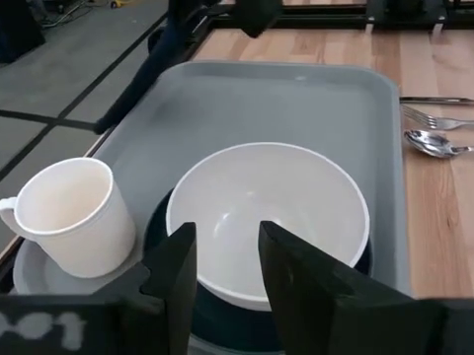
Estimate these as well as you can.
(1) To keep a tool well away from the fork at (x=441, y=123), on which side of the white mug at (x=66, y=212) should it wait, right or left in the image?
Solution: Left.
(2) Once the image is turned upside down by a half-turn rotation, is the white mug at (x=66, y=212) on the right or left of the spoon at (x=429, y=142)?
Solution: Right.
(3) To spot the fork at (x=441, y=123) near the beginning of an edge-to-edge sweep of the photo, should the sweep begin at the left or right edge?
Solution: Right.
(4) In a horizontally flipped print of this photo, which half, left or right, should you tell a friend to check for the spoon at (x=429, y=142)?
Solution: Left.
(5) Reading the image line by line, starting at the top like a page of text, which of the white mug at (x=66, y=212) or the spoon at (x=429, y=142) comes later?
Solution: The white mug.
